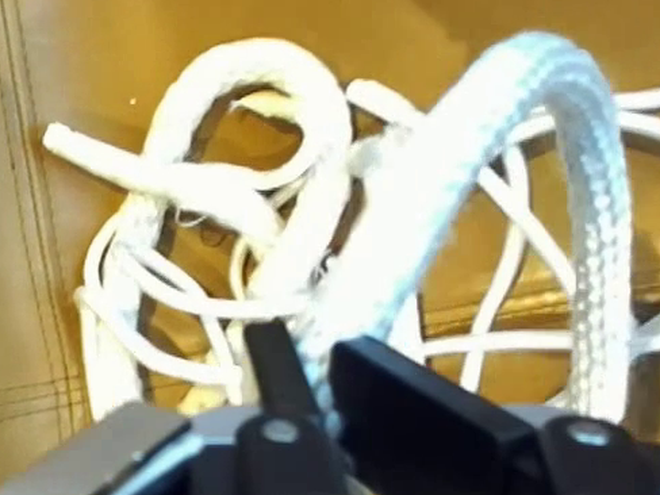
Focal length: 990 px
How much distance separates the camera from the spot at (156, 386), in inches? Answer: 16.6 in
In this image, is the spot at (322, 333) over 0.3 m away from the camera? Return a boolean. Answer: false
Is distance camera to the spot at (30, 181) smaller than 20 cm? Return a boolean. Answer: false
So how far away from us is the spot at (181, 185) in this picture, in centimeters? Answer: 40.5 cm
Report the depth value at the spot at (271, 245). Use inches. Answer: 16.1 in
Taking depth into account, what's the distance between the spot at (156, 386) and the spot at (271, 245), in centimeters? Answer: 8.0 cm
